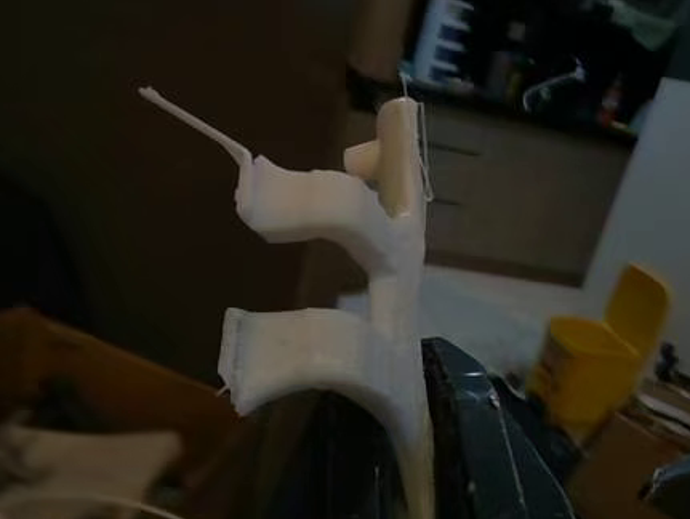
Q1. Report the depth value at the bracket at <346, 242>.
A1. 8.7 centimeters

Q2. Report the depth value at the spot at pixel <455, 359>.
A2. 8.8 centimeters

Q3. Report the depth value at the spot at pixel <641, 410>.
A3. 125.1 centimeters

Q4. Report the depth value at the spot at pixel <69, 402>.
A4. 66.2 centimeters

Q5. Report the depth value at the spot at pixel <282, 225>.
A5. 8.6 centimeters

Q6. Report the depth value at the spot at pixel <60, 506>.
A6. 50.7 centimeters

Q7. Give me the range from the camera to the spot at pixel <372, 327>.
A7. 8.0 centimeters

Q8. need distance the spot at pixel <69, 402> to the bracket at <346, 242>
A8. 65.7 centimeters

